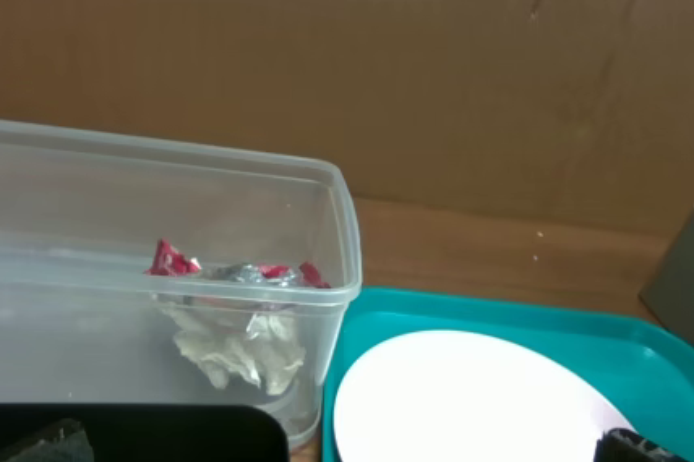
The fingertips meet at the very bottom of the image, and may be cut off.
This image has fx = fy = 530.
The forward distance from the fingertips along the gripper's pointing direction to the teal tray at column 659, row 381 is 0.254 metres.
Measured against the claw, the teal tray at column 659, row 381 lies right.
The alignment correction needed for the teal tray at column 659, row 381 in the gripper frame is 0.244 metres to the right and 0.188 metres down.
